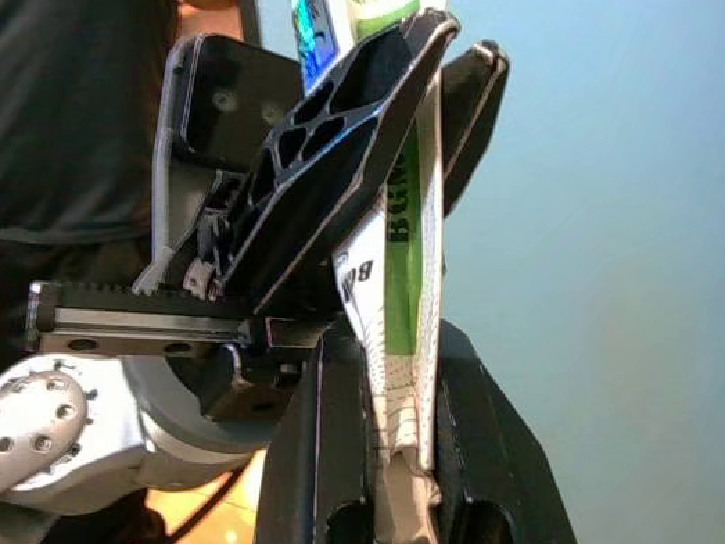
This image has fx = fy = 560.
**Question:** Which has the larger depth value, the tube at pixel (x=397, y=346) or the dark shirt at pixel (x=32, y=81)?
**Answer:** The dark shirt.

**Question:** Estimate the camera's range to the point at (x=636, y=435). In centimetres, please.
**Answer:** 39.6 centimetres.

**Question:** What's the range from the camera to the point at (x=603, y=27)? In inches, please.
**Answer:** 14.6 inches.

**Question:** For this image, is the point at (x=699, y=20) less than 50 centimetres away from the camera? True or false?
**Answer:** True.

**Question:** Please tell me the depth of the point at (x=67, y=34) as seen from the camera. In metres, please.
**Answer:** 0.607 metres.

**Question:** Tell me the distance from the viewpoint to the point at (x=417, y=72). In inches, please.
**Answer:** 3.1 inches.

